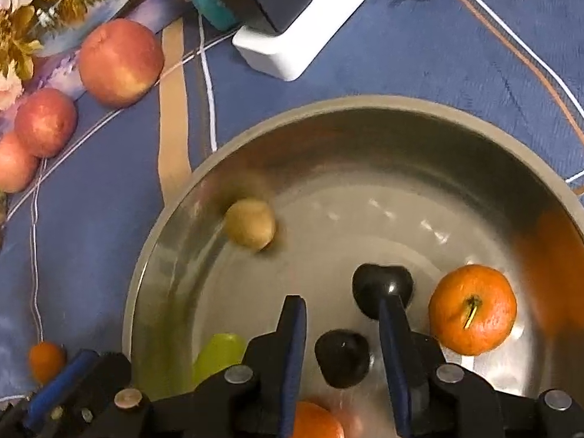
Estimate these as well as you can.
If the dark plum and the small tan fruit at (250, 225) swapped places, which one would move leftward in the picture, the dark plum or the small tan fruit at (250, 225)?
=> the dark plum
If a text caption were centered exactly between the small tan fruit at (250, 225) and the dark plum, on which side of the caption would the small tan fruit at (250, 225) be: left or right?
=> left
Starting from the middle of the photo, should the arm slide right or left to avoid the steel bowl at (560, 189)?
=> left
